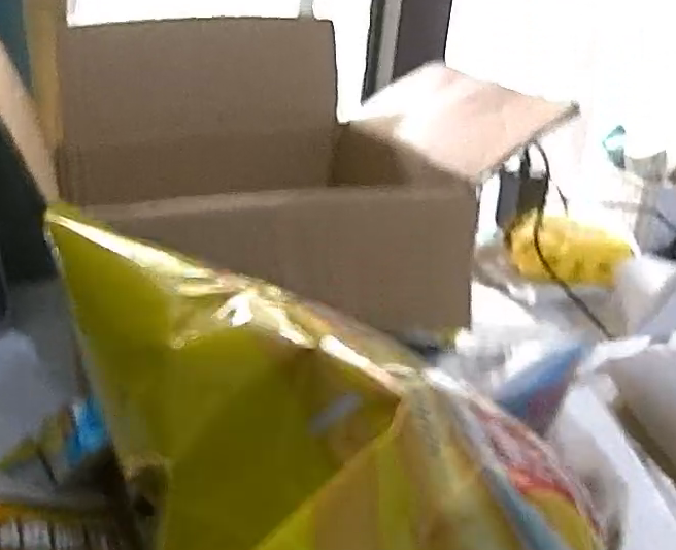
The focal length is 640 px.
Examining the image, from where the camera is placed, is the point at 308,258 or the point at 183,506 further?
the point at 308,258

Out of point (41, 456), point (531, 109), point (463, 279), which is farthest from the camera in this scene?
point (531, 109)

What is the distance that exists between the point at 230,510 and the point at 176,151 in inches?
20.46

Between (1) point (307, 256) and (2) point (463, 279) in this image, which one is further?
(2) point (463, 279)

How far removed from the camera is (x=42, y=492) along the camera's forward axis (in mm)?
304

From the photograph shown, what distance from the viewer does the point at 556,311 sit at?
21.46 inches

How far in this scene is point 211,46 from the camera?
557 mm

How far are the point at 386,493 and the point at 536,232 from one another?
494mm

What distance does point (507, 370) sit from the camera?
0.23m

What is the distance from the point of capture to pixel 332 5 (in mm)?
2024

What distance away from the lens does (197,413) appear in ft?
0.26

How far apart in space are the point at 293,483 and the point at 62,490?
0.835ft

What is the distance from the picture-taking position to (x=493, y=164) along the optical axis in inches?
16.97

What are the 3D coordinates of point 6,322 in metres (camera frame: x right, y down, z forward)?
(-0.273, 0.025, 0.473)

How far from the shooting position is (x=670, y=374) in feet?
0.52

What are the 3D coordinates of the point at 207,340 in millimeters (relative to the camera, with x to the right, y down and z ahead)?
(-17, 8, 81)

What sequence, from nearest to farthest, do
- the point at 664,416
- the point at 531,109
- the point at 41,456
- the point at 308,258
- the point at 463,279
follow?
the point at 664,416
the point at 41,456
the point at 308,258
the point at 463,279
the point at 531,109

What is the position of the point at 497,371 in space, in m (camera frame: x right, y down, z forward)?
(0.061, 0.036, 0.236)

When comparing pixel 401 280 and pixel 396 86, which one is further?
pixel 396 86

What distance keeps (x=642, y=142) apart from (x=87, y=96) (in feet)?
1.75

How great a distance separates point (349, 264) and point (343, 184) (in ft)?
0.78

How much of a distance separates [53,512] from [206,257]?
15.8 centimetres

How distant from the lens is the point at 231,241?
13.86 inches
